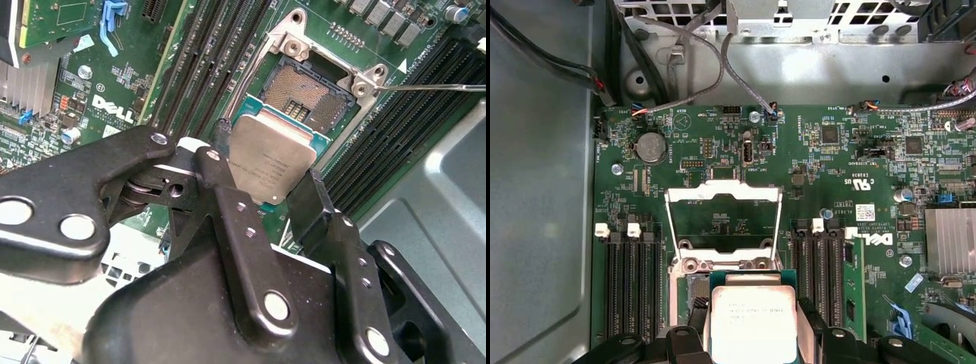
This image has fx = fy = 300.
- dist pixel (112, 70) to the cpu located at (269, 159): 0.109 m
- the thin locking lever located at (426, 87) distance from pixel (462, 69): 0.049 m
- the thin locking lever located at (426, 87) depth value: 0.139 m
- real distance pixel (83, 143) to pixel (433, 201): 0.227 m
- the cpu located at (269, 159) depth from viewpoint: 0.144 m
